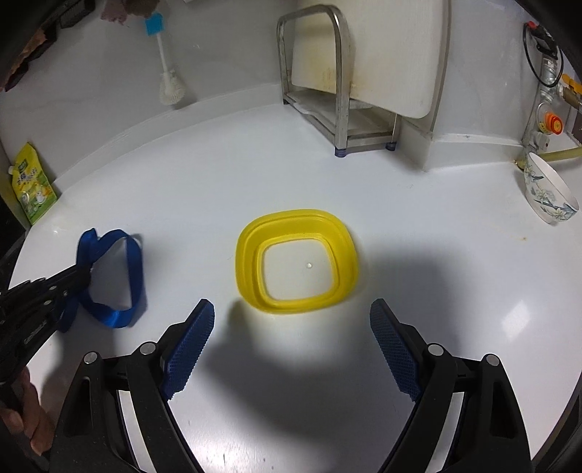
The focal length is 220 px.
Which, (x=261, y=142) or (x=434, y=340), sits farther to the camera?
(x=261, y=142)

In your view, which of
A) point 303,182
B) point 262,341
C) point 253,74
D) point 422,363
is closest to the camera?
point 422,363

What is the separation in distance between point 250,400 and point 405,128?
28.3cm

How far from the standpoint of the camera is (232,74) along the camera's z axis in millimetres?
284

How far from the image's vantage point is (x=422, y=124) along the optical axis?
0.18 metres

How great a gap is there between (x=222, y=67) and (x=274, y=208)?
0.30 meters

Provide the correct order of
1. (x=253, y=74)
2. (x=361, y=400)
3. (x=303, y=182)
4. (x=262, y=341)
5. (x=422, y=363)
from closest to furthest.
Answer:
(x=422, y=363) < (x=361, y=400) < (x=262, y=341) < (x=303, y=182) < (x=253, y=74)

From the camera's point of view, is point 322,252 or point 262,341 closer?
point 262,341

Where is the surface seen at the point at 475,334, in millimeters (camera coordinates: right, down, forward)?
(124, 58, 106)

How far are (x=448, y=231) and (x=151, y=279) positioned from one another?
9.65 inches

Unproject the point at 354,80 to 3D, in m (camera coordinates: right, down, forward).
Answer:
(0.055, -0.149, 0.151)

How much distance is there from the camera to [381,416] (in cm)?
8.8

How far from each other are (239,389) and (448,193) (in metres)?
0.25

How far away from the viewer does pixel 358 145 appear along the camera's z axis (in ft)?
0.71

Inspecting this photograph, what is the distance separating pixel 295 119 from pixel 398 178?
7.33 inches

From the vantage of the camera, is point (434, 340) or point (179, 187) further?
point (179, 187)

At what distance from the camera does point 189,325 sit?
0.09 meters

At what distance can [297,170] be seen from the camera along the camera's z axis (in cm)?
21.1

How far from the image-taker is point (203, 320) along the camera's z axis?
0.10 m

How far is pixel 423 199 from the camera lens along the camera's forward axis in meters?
0.18

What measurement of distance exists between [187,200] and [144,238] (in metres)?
0.06

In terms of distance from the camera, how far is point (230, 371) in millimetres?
110

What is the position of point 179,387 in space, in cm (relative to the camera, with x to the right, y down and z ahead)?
(-4.4, 5.4, 6.7)
